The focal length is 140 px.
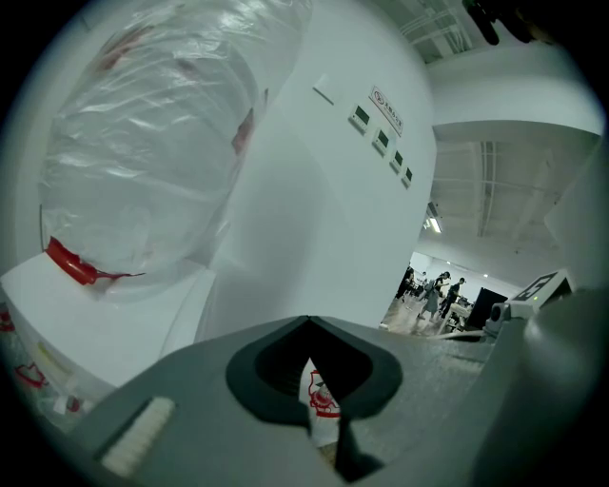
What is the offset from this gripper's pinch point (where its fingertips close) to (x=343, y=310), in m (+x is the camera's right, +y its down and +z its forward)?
(0.153, 0.231, 0.464)

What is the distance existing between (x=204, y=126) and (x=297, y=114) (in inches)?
12.78

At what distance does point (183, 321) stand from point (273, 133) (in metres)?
0.395

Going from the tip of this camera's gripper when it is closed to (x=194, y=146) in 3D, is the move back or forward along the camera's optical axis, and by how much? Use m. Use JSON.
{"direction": "back", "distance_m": 0.023}

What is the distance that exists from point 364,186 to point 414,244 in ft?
1.914

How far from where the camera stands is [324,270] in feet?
1.521

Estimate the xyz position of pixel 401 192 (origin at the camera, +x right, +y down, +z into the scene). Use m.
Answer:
(0.435, -0.239, 0.570)

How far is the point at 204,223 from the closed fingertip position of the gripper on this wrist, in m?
0.186

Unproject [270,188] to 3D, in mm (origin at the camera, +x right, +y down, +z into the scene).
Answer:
(-85, -133, 323)

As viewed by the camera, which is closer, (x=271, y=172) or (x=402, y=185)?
(x=271, y=172)

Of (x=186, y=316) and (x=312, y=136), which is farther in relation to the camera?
(x=312, y=136)

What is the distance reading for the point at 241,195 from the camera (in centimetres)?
29.7

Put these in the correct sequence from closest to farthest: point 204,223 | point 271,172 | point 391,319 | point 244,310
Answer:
point 204,223 → point 271,172 → point 244,310 → point 391,319

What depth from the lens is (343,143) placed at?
1.243 feet

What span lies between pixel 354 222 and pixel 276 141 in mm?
341

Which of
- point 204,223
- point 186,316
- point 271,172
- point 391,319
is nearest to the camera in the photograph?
point 186,316

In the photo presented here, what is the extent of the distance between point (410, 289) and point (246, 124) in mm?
5635

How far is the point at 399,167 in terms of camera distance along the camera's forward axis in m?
0.526

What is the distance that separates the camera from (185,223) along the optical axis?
0.131 m

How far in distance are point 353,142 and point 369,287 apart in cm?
59.6

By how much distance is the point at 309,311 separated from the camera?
481 millimetres

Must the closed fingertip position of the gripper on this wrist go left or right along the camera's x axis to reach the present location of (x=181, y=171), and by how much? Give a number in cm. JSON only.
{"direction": "left", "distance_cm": 11.2}

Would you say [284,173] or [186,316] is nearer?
[186,316]

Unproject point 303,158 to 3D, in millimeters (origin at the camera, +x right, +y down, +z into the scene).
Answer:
(-9, -224, 339)

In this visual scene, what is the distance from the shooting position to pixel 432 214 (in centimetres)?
308.9

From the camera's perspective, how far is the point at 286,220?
36.2 cm

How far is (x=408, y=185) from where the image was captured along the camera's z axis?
0.588 meters
